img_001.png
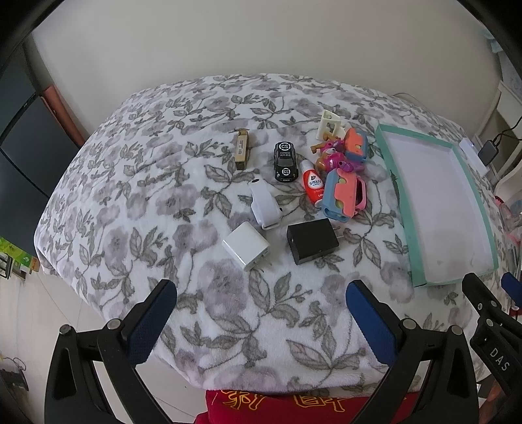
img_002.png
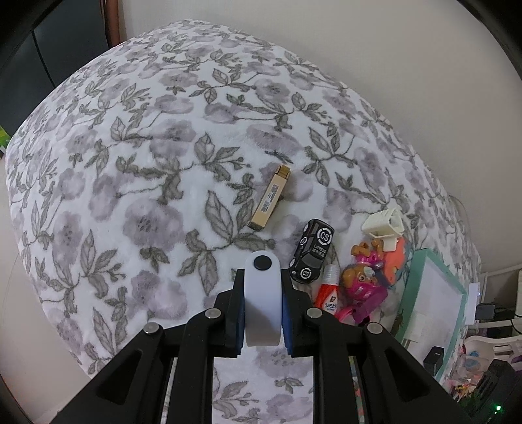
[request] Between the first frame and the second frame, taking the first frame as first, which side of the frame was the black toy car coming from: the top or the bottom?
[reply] the top
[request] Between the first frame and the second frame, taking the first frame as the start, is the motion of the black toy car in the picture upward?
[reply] no
